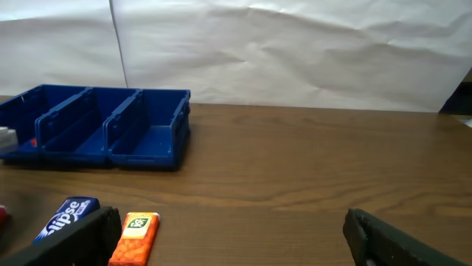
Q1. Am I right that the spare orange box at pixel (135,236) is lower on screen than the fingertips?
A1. yes

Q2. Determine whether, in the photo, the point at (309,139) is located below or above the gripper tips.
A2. above

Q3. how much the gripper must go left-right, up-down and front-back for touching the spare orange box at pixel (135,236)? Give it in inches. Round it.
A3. left 4 inches, down 6 inches, forward 4 inches

